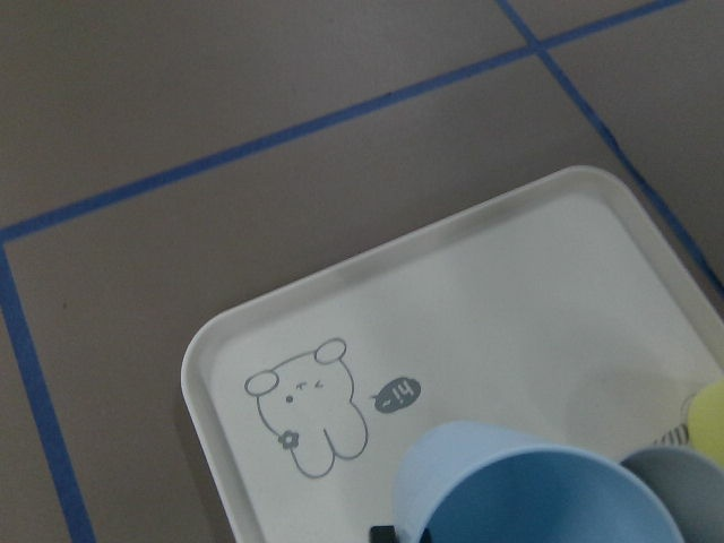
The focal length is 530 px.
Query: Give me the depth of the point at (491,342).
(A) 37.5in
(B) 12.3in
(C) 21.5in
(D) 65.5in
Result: (B) 12.3in
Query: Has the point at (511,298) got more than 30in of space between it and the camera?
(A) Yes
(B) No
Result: (B) No
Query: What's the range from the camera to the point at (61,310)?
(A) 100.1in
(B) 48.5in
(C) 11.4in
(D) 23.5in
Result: (C) 11.4in
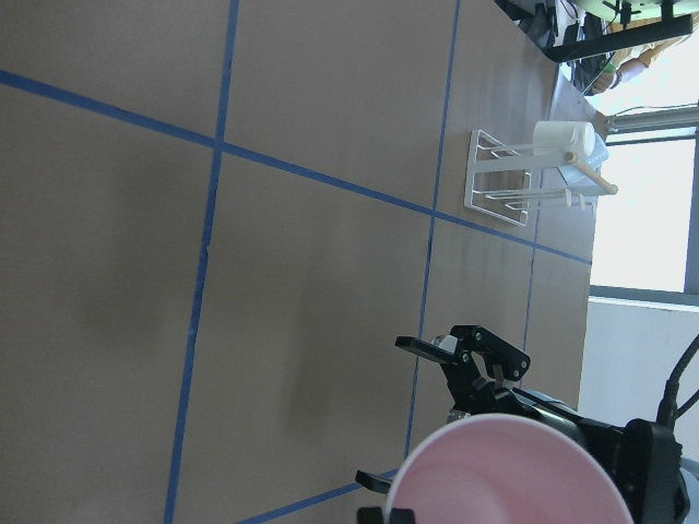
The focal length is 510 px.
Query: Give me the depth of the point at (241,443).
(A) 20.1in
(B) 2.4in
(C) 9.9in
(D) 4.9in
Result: (A) 20.1in
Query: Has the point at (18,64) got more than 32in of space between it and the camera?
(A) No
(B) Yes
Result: (A) No
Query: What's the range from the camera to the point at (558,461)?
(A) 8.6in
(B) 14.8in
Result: (A) 8.6in
